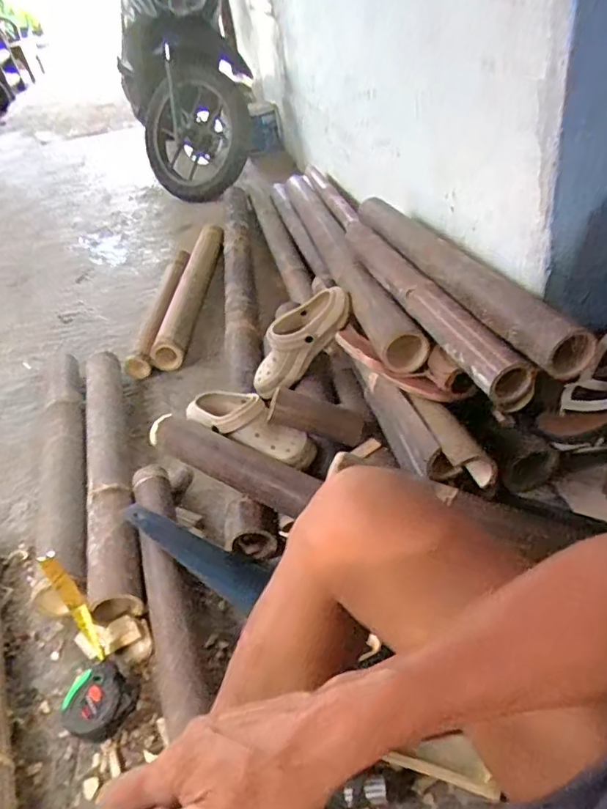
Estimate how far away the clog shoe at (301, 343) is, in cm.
103.6
